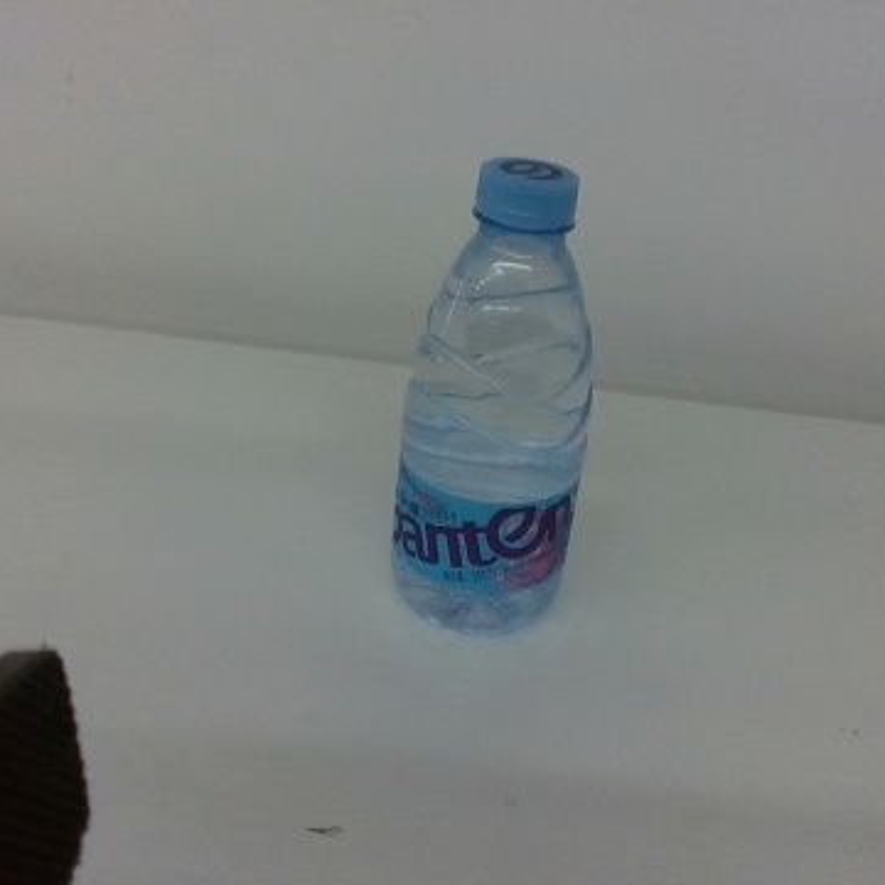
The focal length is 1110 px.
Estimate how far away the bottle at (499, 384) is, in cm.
37.2
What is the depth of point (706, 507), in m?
0.518
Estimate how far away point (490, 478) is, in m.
0.353
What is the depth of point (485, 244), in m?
0.337
